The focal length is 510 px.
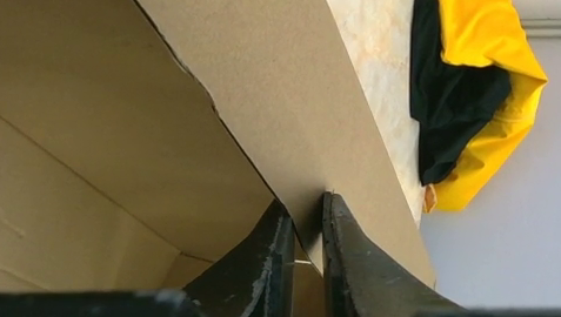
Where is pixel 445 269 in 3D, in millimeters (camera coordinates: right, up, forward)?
(308, -207, 941)

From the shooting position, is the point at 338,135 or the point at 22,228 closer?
the point at 338,135

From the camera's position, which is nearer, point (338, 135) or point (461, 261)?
point (338, 135)

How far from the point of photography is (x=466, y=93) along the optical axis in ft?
2.658

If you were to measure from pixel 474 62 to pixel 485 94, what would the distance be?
6.1 cm

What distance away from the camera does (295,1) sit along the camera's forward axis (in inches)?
5.17

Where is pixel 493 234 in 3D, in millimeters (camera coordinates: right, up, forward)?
(387, -138, 909)

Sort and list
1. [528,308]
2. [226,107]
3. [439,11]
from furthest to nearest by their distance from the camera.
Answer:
1. [439,11]
2. [226,107]
3. [528,308]

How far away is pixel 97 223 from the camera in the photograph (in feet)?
0.983

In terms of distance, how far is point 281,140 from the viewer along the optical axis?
0.430 feet

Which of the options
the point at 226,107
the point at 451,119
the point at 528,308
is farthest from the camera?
the point at 451,119

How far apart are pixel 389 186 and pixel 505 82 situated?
695mm

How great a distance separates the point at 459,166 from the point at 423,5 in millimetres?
310

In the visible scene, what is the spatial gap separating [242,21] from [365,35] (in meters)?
0.514

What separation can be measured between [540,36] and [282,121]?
963 mm

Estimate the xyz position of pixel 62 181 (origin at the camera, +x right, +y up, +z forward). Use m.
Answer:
(-0.115, -0.012, 0.276)

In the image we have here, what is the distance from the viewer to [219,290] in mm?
80

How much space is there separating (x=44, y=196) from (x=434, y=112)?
0.641 metres

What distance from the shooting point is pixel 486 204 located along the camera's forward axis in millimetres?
924

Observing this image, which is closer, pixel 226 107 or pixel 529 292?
pixel 226 107

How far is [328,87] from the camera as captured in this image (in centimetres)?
14.9

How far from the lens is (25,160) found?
25.6cm

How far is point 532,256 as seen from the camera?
34.28 inches
